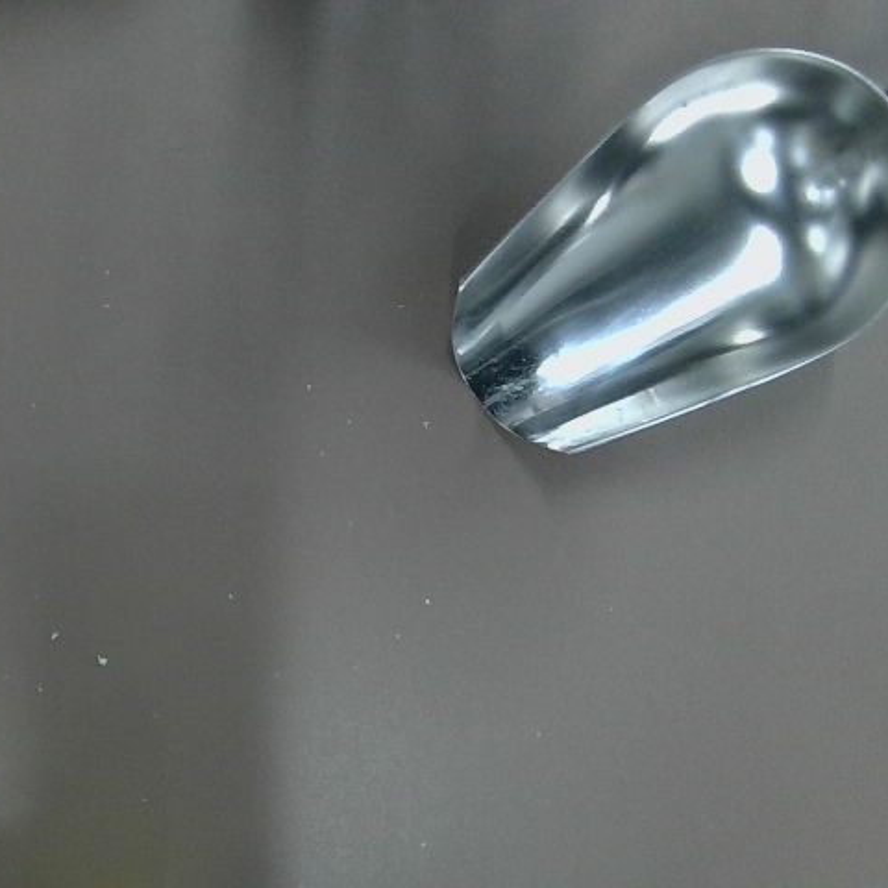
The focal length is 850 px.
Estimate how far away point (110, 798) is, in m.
0.31
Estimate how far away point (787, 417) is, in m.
0.31
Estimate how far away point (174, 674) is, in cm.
30.8
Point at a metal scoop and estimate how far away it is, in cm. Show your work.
Pixel: (702, 250)
Edges: (634, 109), (771, 382)
Size in pixels = √((771 - 634)² + (382 - 109)²) = 305 px
Real size ≈ 10.3 cm
Depth = focal length × real size / size in pixels = 850 × 10.3 / 305 = 28.7 cm
